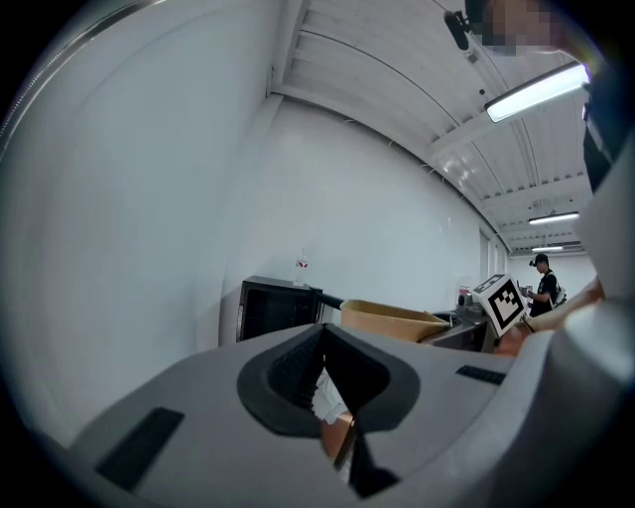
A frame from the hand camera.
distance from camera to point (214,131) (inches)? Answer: The camera is 21.3in from point (214,131).
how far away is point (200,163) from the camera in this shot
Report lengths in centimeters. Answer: Estimated at 53.8cm.
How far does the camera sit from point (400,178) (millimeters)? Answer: Roughly 1489mm.
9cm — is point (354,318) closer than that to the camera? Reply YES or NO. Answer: NO
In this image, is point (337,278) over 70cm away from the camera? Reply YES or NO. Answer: YES
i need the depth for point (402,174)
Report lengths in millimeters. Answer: 1508mm.
